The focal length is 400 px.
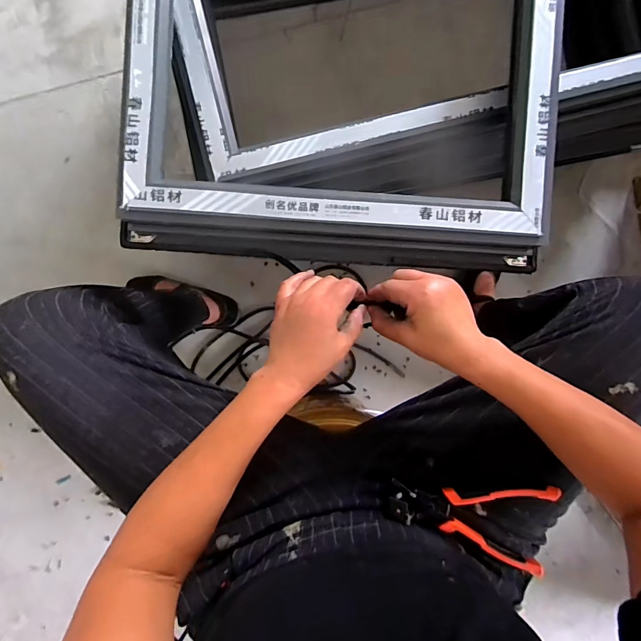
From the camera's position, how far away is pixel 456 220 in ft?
1.521

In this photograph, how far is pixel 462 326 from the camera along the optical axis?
1.274 feet

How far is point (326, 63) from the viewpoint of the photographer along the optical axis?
968 mm

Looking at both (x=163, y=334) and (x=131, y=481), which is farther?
(x=163, y=334)

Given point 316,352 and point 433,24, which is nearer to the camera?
point 316,352

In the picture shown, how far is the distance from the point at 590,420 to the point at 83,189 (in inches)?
41.63

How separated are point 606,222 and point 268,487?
0.968 meters

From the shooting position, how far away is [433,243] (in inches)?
20.02

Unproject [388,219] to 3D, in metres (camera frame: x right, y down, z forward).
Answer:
(0.079, -0.116, 0.464)

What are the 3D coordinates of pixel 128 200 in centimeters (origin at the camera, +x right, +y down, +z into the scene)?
(-21.8, -13.6, 45.7)

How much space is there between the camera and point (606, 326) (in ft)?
1.416

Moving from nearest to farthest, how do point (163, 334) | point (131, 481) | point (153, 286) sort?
1. point (131, 481)
2. point (163, 334)
3. point (153, 286)

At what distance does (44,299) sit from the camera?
1.472 ft

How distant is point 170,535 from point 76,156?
3.004ft

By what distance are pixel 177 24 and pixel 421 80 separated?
2.138ft

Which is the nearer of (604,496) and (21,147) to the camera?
(604,496)

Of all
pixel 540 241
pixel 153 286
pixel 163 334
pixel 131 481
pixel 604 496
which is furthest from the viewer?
pixel 153 286

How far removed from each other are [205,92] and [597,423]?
1.920 ft

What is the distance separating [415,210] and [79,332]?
39.8 centimetres

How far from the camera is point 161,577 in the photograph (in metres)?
0.339

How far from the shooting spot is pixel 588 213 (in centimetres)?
94.1

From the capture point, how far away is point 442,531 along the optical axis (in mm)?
420

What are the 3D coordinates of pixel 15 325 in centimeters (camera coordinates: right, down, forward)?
(-31.9, 0.5, 42.2)
